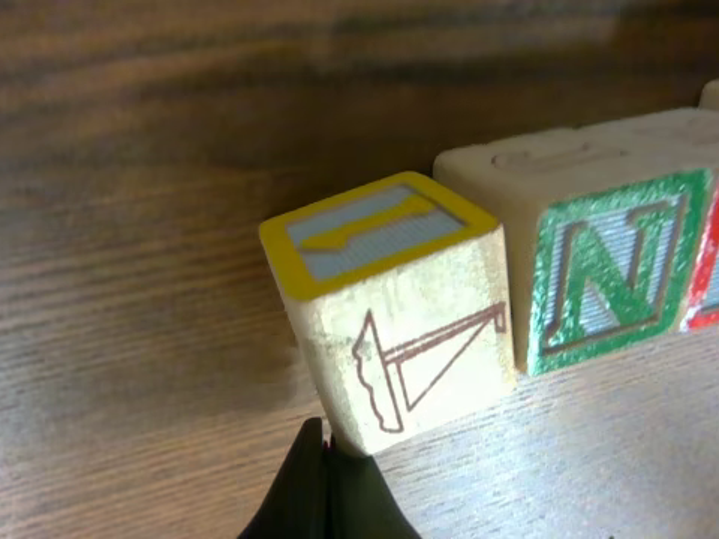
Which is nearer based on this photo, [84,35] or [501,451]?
[84,35]

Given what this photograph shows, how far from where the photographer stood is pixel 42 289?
78 millimetres

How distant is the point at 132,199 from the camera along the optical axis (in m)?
0.077

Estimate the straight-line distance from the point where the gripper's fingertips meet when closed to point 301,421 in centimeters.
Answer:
1.5

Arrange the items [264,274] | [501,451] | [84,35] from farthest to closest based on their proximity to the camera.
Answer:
1. [501,451]
2. [264,274]
3. [84,35]

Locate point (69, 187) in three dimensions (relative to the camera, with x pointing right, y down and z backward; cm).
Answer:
(-4.5, -1.3, -7.3)

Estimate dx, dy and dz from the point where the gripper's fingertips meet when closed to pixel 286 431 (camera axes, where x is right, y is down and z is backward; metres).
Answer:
(-0.010, 0.002, -0.013)

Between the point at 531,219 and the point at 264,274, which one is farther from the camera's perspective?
the point at 264,274

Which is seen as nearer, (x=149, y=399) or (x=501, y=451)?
(x=149, y=399)

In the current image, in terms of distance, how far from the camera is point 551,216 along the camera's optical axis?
0.066m

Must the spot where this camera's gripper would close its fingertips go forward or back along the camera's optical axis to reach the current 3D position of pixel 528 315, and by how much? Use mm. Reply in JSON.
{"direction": "back", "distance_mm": 23}

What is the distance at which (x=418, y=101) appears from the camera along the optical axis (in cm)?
8.6

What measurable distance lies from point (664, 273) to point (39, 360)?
0.344 feet

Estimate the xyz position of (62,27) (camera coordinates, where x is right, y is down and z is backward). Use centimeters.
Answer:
(-4.1, -3.4, -6.5)

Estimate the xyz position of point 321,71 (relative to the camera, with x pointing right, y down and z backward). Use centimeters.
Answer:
(-0.6, -3.2, -7.9)

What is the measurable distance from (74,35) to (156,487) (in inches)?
3.48

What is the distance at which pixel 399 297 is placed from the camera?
6.5cm

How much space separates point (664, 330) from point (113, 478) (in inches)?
4.26

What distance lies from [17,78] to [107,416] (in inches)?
2.42

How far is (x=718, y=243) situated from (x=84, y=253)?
101 mm

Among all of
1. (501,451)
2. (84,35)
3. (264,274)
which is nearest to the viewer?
(84,35)

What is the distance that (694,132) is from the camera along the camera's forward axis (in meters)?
0.087

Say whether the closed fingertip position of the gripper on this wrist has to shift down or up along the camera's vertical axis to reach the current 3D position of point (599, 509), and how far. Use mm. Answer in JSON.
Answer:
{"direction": "down", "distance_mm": 48}

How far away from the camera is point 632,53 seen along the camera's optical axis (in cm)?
9.7

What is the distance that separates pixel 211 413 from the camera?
0.099 meters

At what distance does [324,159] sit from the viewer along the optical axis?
0.085m

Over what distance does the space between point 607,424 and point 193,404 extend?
12.0 centimetres
